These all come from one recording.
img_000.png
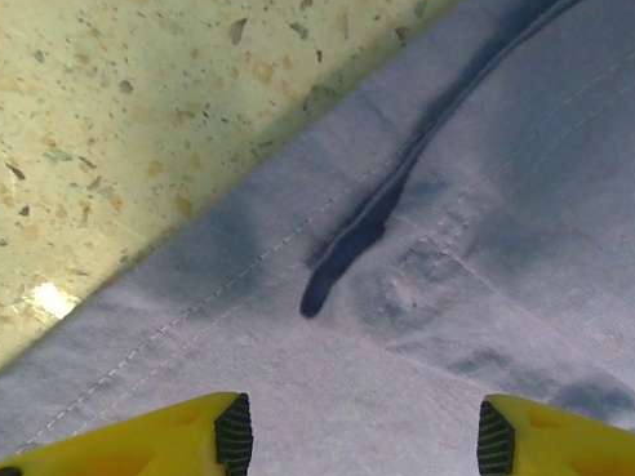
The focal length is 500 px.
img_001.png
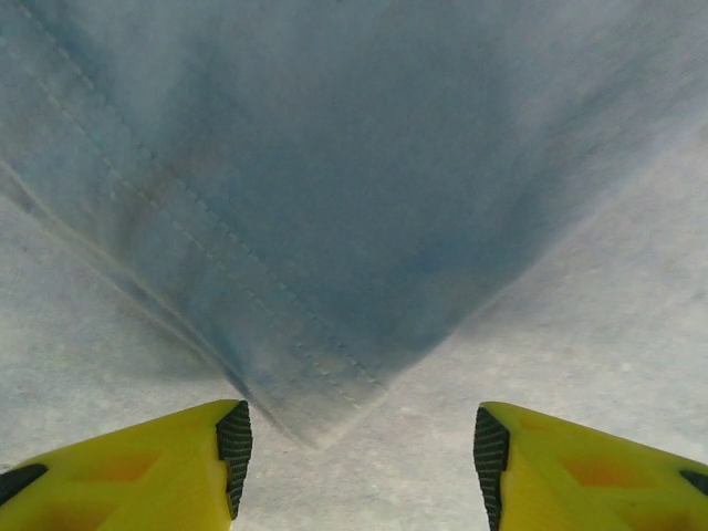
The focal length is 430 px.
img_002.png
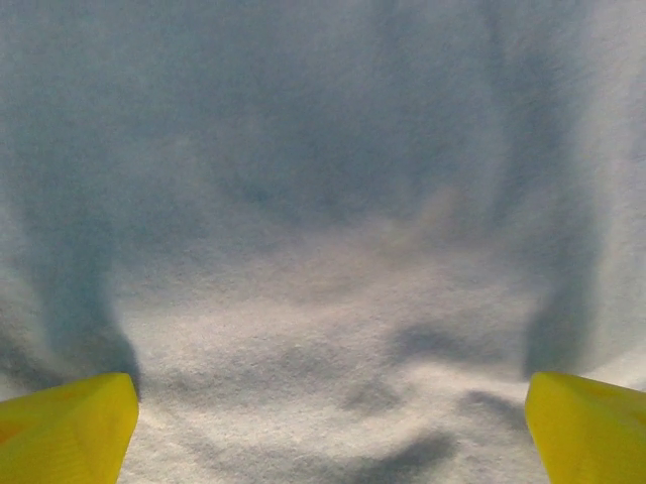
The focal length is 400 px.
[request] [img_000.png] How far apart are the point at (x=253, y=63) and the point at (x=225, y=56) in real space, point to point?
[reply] about 0.5 centimetres
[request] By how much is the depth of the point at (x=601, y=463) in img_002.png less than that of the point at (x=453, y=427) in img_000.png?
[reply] 6.5 centimetres
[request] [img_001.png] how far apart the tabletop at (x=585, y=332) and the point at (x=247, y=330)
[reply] about 8.9 centimetres
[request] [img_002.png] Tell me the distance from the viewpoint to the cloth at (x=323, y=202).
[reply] about 8.9 centimetres
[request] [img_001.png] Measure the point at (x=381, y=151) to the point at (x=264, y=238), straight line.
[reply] about 3.4 centimetres
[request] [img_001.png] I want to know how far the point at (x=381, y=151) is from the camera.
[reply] about 10.0 centimetres
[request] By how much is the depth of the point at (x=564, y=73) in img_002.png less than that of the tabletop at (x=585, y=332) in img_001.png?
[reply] 3.1 centimetres
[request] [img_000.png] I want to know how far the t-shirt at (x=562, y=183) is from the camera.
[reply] about 10.5 centimetres
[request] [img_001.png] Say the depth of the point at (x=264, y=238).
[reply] about 10.0 centimetres
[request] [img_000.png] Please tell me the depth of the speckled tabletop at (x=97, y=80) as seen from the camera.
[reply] about 8.6 centimetres
